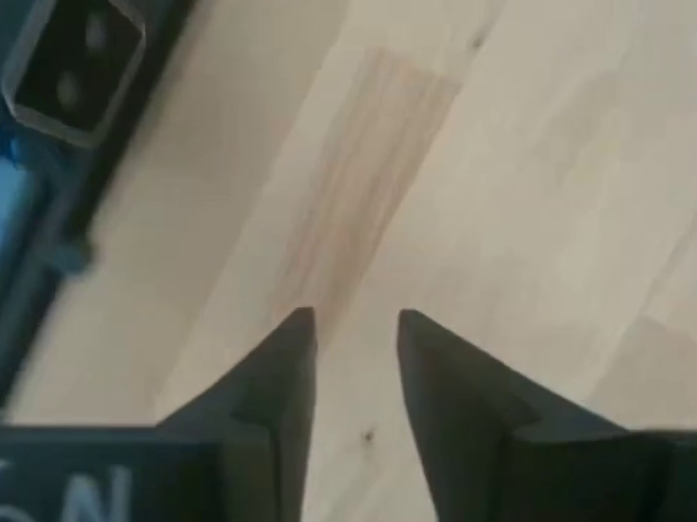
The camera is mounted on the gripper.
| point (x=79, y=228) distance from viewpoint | 16.4 cm |
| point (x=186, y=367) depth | 16.9 cm |
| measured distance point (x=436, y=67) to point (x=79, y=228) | 13.8 cm |
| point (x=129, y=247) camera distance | 16.5 cm |
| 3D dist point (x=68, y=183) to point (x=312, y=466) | 13.2 cm |
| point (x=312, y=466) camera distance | 17.2 cm |
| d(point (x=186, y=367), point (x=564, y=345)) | 13.4 cm |
